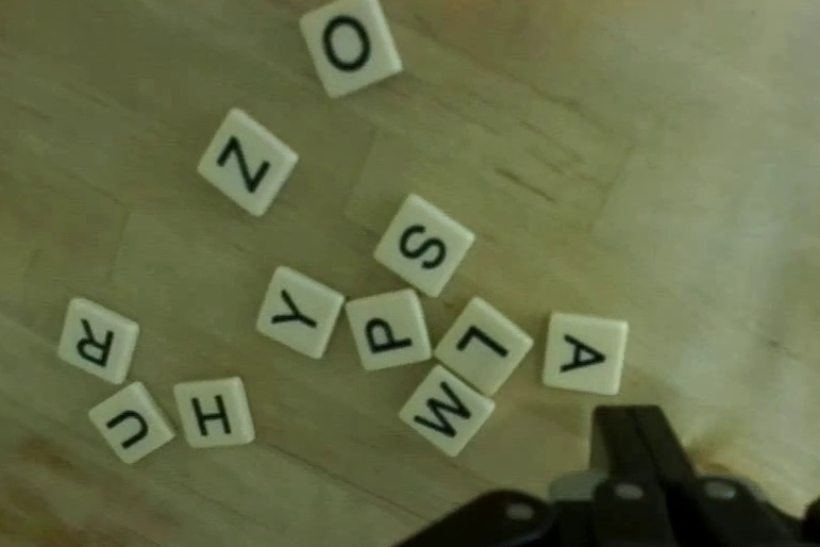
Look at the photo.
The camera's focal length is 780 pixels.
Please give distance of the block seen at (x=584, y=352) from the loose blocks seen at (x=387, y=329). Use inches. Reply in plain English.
Just about 2 inches.
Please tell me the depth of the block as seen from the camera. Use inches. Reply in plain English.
Maybe 8 inches.
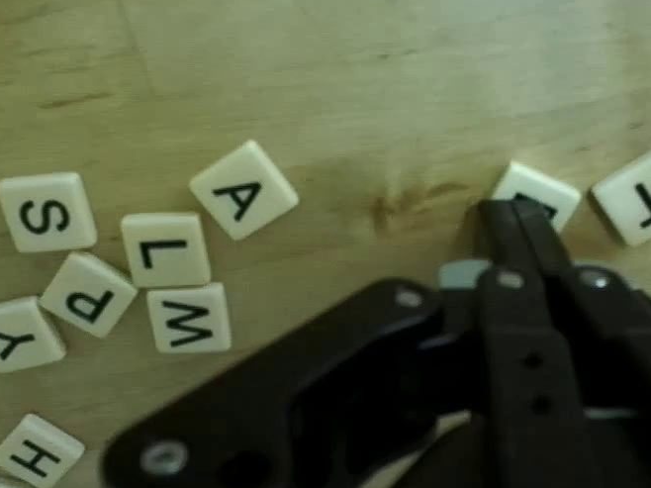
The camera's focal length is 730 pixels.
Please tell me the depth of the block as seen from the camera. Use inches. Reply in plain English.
Maybe 7 inches.
